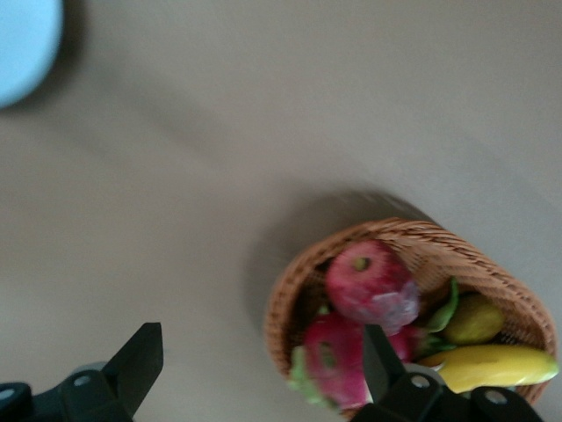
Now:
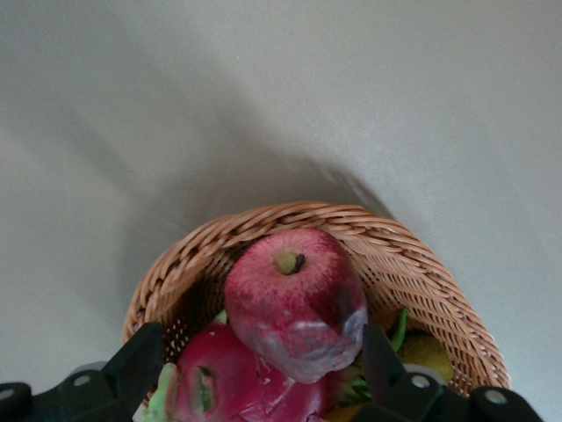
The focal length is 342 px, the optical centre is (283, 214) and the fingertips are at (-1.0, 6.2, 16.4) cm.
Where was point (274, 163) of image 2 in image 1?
[331, 200]
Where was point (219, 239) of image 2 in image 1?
[312, 260]
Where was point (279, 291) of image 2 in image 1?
[359, 281]
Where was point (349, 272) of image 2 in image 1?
[398, 261]
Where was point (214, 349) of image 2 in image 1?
[325, 330]
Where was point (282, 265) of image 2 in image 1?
[357, 266]
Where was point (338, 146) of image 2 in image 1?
[371, 177]
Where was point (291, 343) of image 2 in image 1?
[373, 308]
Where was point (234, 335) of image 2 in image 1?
[337, 315]
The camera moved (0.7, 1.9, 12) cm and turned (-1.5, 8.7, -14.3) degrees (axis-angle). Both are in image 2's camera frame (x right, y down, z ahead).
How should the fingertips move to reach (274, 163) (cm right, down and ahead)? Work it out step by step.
Same point in image 1: (331, 200)
Lens distortion: small
Without the rotation = (331, 200) rotated by (1.5, -8.7, 14.3) degrees = (282, 197)
Disparity in y = 197 − 163 = 34 px
Pixels from centre = 197 − 214 = -17 px
Depth = (focal length × move down − pixels from centre × move ahead) / disparity = (342 × 1.9 − (-17) × 12) / 34 = (649.8 − (-204)) / 34 = 853.8 / 34 = 25.1 cm
Right of the camera = (x − centre x) × depth / focal length = (274 − 283) × 25.1 / 342 = -0.7 cm
Down from the camera = (y − centre y) × depth / focal length = (163 − 214) × 25.1 / 342 = -3.7 cm
Offset = (right, down, depth) − fingertips = (-0.7, -3.7, 25.1) − (-1.0, 6.2, 16.4) = (0.3, -9.9, 8.7) cm
Between the fingers? no
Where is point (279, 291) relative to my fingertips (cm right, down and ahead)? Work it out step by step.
Same point in image 1: (359, 281)
Lens distortion: small
Without the rotation = (359, 281) rotated by (1.5, -8.7, 14.3) degrees = (289, 281)
Disparity in x = 289 − 279 = 10 px
Pixels from centre = 289 − 283 = 6 px
Depth = (focal length × move right − pixels from centre × move ahead) / disparity = (342 × 0.7 − 6 × 12) / 10 = (239.4 − 72) / 10 = 167.4 / 10 = 16.7 cm
Right of the camera = (x − centre x) × depth / focal length = (279 − 283) × 16.7 / 342 = -0.2 cm
Down from the camera = (y − centre y) × depth / focal length = (291 − 214) × 16.7 / 342 = 3.8 cm
Offset = (right, down, depth) − fingertips = (-0.2, 3.8, 16.7) − (-1.0, 6.2, 16.4) = (0.8, -2.4, 0.3) cm
Between the fingers? no
